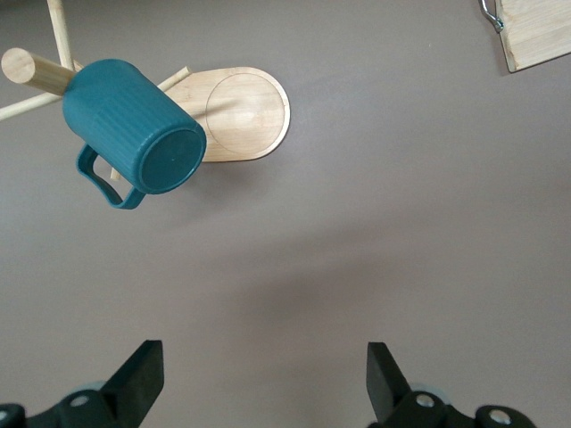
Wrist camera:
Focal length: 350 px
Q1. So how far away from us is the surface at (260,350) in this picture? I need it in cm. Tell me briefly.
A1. The surface at (260,350) lies at roughly 58.0 cm from the camera.

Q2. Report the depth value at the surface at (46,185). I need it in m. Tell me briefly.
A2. From where the picture was taken, the surface at (46,185) is about 0.552 m away.

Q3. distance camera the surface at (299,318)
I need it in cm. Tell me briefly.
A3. The distance between the lens and the surface at (299,318) is 57.0 cm.

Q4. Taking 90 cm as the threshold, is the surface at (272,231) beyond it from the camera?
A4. Nope

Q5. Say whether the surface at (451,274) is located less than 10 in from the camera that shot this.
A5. Nope

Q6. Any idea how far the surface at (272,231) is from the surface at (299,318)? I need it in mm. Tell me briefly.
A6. The distance separating the surface at (272,231) and the surface at (299,318) is roughly 152 mm.

